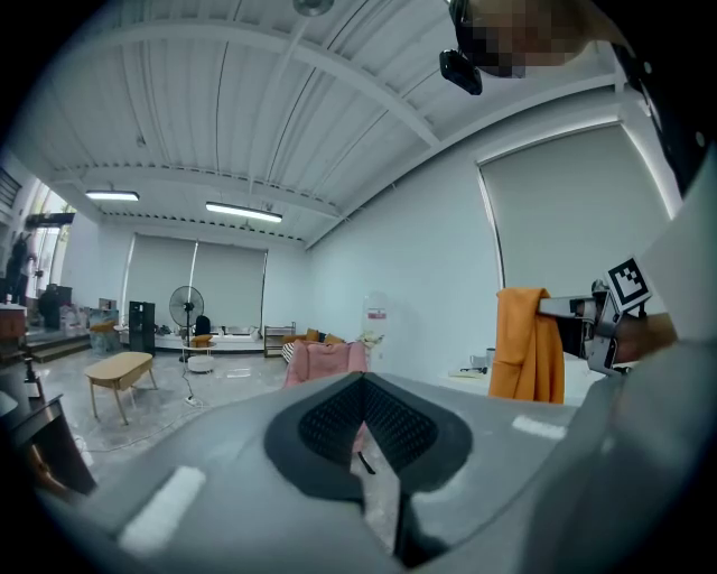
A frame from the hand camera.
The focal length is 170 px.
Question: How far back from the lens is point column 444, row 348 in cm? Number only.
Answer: 130

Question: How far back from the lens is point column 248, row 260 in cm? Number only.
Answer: 353

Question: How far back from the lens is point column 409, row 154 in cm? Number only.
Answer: 147

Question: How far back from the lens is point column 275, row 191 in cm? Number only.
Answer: 207

